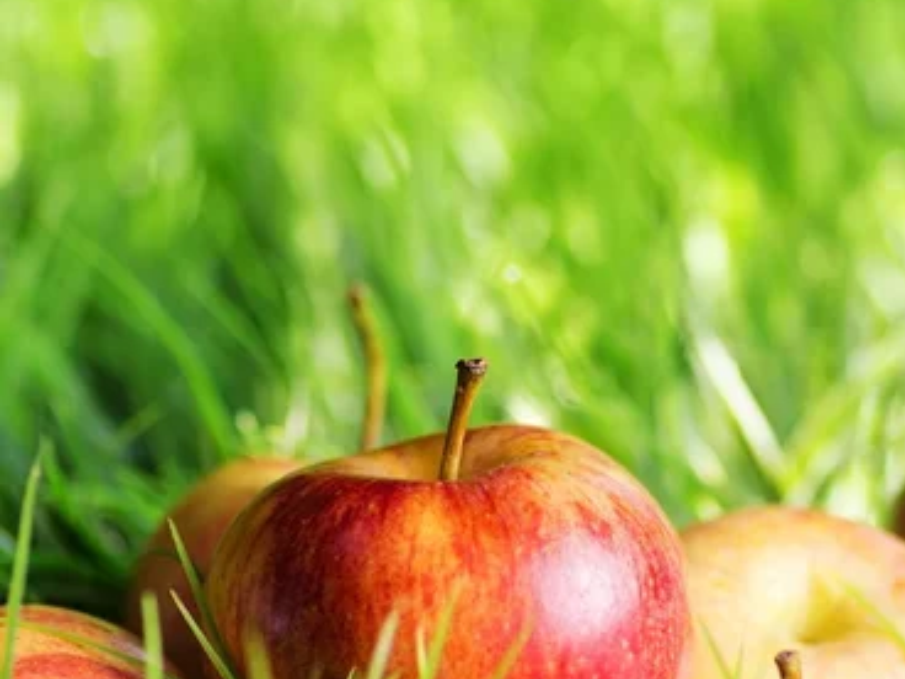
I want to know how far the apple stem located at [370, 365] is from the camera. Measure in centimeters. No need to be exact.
~56 centimeters
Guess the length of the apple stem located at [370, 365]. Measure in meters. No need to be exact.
~0.03 meters
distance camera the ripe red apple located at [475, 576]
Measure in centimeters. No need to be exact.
~45 centimeters
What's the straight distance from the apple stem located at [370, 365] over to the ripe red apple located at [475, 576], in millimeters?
~121 millimeters
